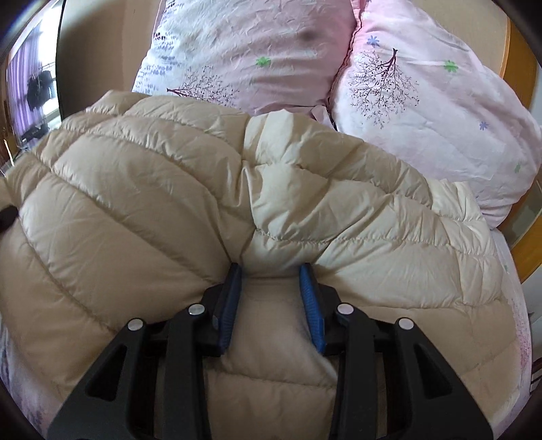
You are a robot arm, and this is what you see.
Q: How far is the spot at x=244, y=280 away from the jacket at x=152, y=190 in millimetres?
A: 75 millimetres
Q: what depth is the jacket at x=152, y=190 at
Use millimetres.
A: 103 millimetres
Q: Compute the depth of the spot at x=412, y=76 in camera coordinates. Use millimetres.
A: 205 millimetres
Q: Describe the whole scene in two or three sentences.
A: A large, puffy beige item with stitched seams fills most of the view, with the black fingers of a gripper in front of it. Behind it are two pale pillows printed with trees and small flowers, leaning against a brown backing. Wooden trim shows at the right, and there is a purple curtain at the far left.
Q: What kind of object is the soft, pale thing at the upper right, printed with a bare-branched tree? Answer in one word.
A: Pillow
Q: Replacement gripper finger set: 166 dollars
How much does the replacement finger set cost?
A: 166 dollars
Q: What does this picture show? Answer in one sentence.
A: It shows a gripper's black fingers at a shiny, padded beige item lying on a bed in front of two printed pillows.
